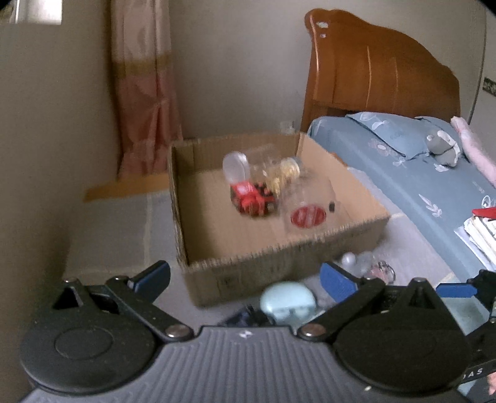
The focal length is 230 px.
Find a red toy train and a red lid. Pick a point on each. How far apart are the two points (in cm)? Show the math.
Red toy train: pixel (251, 198), depth ≈ 29.8 cm
Red lid: pixel (307, 214), depth ≈ 26.0 cm
Gap in the image plane ≈ 6.6 cm
Depth gap = 29.8 - 26.0 = 3.8 cm
Total distance = sqrt(gap in the image plane^2 + depth gap^2) = sqrt(6.6^2 + 3.8^2) = 7.6 cm
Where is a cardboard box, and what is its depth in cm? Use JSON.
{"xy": [279, 263], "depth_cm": 21.4}
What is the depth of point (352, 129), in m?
0.96
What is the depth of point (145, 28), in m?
0.51
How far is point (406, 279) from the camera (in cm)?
25.6
